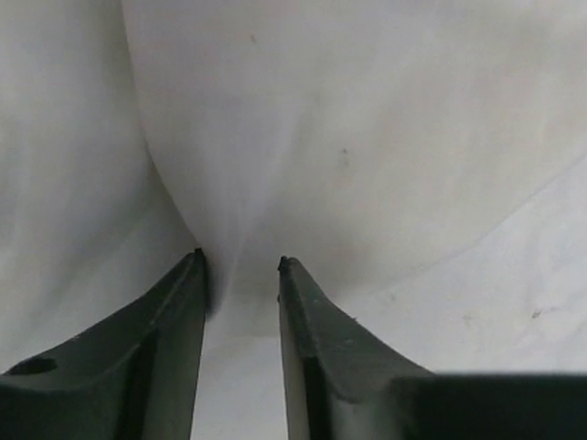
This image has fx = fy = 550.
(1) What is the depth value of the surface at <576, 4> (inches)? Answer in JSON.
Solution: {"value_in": 6.3}
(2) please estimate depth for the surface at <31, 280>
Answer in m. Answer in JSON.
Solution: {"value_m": 0.143}
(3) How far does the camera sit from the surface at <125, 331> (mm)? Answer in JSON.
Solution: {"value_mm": 90}
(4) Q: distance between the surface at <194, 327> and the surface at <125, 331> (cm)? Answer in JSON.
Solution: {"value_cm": 3.8}
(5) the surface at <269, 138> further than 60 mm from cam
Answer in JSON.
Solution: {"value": true}
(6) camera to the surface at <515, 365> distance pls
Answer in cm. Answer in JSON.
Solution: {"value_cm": 25.3}
